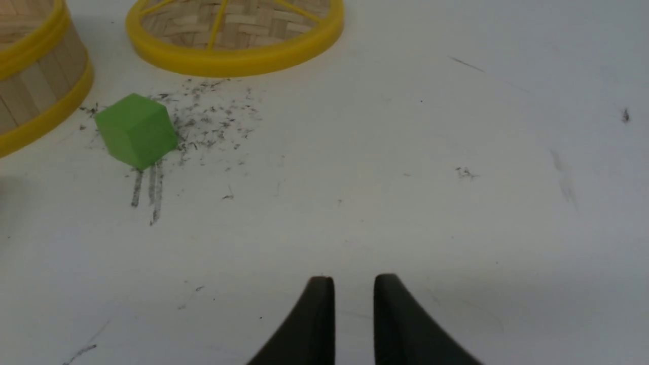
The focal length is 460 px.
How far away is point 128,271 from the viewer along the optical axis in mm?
234

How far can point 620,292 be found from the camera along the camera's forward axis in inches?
8.55

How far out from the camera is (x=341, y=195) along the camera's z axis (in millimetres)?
269

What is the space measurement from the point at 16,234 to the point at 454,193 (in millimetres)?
246

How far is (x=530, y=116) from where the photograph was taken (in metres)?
0.319

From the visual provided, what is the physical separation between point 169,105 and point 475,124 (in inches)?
8.65

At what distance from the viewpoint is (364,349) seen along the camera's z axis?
0.661 feet

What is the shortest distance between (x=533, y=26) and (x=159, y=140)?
34.0cm

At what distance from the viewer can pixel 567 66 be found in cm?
36.7

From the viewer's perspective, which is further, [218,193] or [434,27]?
[434,27]

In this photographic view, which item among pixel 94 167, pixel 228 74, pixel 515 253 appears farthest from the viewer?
pixel 228 74

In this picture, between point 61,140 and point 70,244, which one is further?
point 61,140

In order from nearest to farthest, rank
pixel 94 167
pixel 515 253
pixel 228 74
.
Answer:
pixel 515 253
pixel 94 167
pixel 228 74

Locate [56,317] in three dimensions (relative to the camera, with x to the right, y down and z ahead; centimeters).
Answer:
(-12.5, 6.1, 21.7)

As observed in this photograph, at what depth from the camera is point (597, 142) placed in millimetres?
297

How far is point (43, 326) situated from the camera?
0.213 meters

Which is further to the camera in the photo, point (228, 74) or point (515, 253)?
point (228, 74)

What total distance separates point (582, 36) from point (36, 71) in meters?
0.429

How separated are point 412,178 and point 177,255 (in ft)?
0.464

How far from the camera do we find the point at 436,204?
26.3 centimetres

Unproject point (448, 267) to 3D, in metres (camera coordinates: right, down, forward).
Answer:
(0.063, 0.040, 0.231)

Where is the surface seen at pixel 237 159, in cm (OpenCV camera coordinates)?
(-5.5, -1.8, 29.5)

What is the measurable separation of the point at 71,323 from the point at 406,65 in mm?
294
